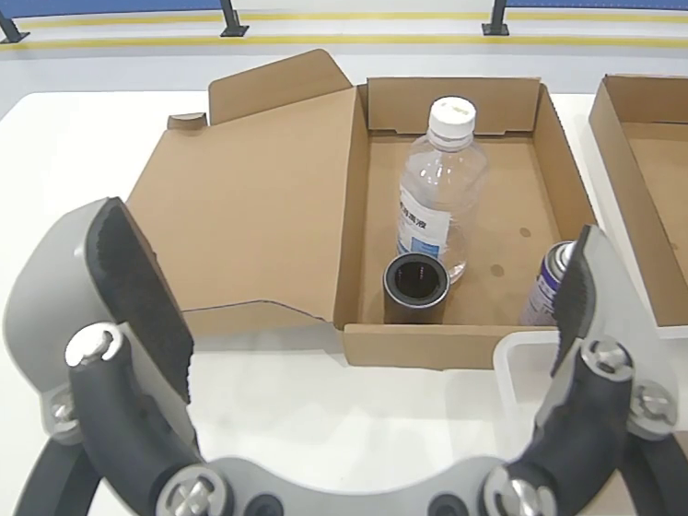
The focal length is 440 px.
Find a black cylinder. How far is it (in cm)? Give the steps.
Pixel: (414, 289)
Edge pixels: (416, 252), (416, 323)
Span in the image = 323 − 252 = 71 px
Actual span ≈ 5.5 cm
Depth = focal length × actual span ÷ span in the image = 440 × 5.5 ÷ 71 = 34.1 cm
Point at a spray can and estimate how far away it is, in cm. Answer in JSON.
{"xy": [545, 278], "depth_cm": 31.6}
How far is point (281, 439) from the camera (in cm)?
33.3
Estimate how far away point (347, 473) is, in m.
0.316
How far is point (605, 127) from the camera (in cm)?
49.5
